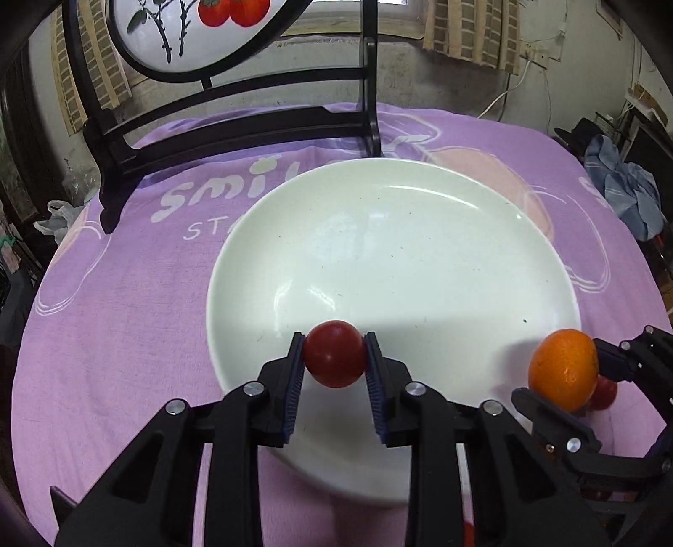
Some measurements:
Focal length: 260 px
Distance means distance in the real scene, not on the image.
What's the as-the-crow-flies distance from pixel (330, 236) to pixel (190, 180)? ~20.5 centimetres
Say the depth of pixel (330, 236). ~19.8 centimetres
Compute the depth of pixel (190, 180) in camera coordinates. ~26.6 centimetres
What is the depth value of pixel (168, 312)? ~17.0 centimetres
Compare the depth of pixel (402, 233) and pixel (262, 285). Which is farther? pixel (402, 233)
